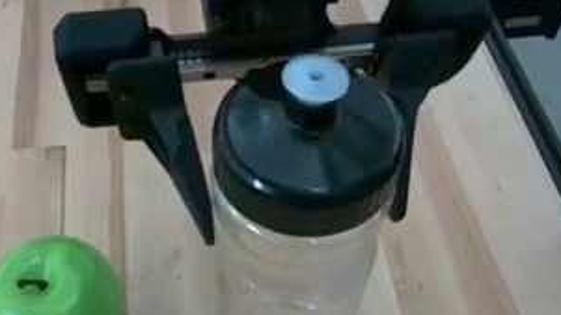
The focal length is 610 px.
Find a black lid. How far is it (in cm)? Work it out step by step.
Pixel: (310, 123)
Endpoints: (215, 146), (401, 146)
Span in pixels = 401 - 215 = 186 px
Physical span ≈ 6.5 cm
Distance from the camera = focal length × physical span / span in pixels = 610 × 6.5 / 186 = 21.3 cm
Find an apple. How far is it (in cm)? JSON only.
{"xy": [53, 291], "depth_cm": 32.9}
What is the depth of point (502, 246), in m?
0.419
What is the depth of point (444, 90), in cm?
49.6
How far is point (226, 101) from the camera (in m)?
0.216
